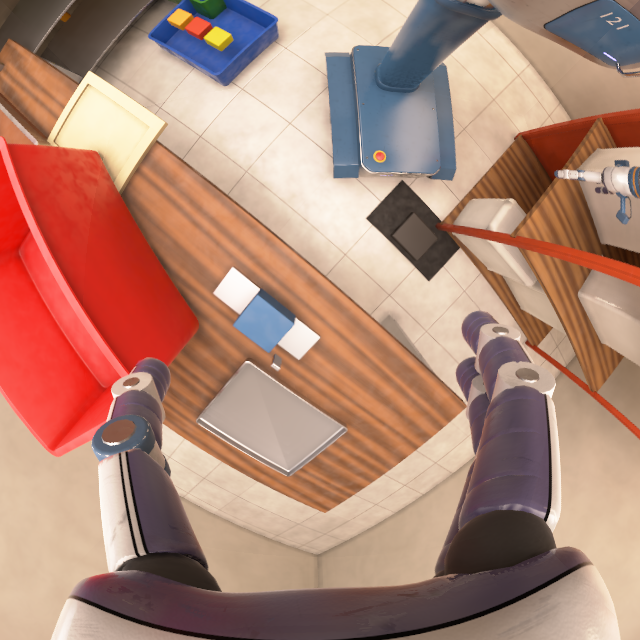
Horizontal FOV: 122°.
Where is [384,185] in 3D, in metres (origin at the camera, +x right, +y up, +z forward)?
(0.297, 0.619, 1.273)

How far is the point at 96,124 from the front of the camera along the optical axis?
1.600 feet

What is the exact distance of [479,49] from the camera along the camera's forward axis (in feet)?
3.233

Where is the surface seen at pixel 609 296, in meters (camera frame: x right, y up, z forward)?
(0.976, 0.079, 0.682)

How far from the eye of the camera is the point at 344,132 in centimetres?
101.1

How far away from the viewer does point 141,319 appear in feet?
1.577

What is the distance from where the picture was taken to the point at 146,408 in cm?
8.8

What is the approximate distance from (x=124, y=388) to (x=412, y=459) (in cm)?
214.3

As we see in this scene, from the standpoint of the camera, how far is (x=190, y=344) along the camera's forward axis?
0.711m

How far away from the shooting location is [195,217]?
60.5cm

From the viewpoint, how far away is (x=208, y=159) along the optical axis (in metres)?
1.194

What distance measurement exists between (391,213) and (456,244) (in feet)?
1.226

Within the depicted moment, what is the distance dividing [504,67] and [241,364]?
76.52 inches

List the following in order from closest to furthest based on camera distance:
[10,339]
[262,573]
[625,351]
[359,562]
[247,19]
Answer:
[10,339] → [625,351] → [247,19] → [262,573] → [359,562]

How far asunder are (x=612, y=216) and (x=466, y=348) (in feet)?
3.609

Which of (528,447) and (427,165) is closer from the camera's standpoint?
(528,447)

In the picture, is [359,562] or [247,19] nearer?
[247,19]

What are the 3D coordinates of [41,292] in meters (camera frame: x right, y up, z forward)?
(-0.823, 0.081, 0.620)

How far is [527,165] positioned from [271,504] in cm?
278.1

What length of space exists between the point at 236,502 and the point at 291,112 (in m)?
2.567

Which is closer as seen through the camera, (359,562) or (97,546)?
(97,546)

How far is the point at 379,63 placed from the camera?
843 millimetres

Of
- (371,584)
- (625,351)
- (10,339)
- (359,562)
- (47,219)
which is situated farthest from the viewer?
(359,562)
